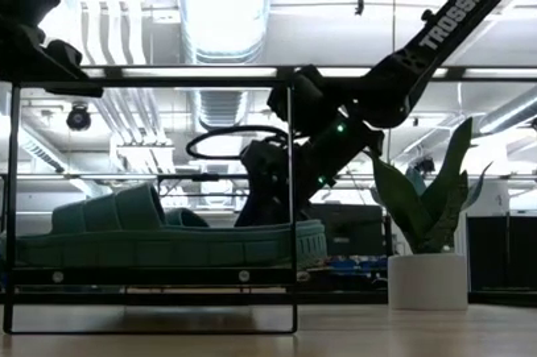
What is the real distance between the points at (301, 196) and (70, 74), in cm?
30.2
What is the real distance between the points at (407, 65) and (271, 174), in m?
0.194
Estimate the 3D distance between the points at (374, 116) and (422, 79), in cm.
6.5
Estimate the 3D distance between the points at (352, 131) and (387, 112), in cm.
4.1
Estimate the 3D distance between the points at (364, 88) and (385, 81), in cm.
2.3
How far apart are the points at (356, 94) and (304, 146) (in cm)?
8.4
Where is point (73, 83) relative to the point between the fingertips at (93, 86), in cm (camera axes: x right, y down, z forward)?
-1.4, 0.6, -2.6
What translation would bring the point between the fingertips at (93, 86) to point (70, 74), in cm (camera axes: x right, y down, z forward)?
-1.5, -0.2, -2.9
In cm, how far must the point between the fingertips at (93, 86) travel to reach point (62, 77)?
3.8
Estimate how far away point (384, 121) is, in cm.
51.3
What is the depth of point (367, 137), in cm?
50.3
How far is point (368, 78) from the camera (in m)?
0.490
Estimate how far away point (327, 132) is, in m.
0.517
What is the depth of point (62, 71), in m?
0.449
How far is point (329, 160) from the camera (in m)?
0.520
